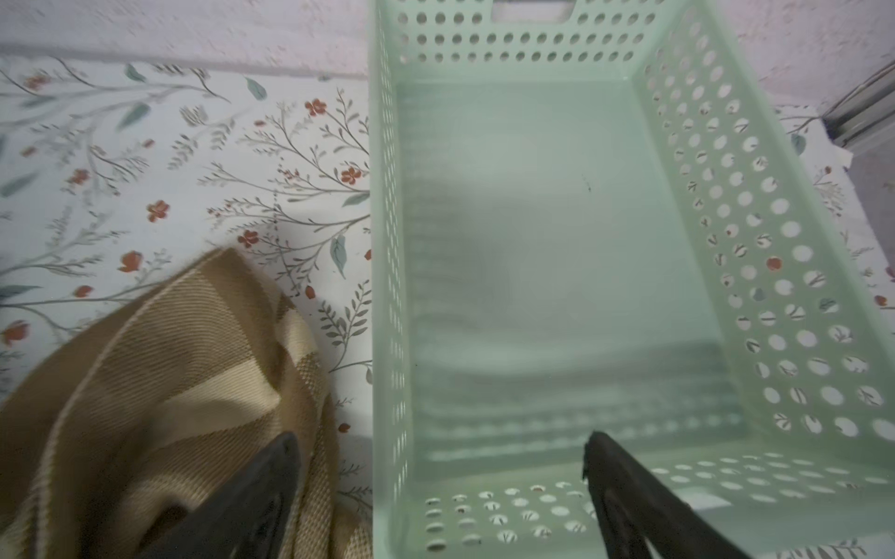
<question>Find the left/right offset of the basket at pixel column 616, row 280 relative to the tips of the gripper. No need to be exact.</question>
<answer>Right: 13 centimetres</answer>
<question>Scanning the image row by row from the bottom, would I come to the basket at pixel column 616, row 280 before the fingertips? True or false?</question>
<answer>False</answer>
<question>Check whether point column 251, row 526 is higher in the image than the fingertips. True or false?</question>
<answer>False</answer>
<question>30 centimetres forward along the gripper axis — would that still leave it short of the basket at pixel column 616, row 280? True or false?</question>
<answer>False</answer>
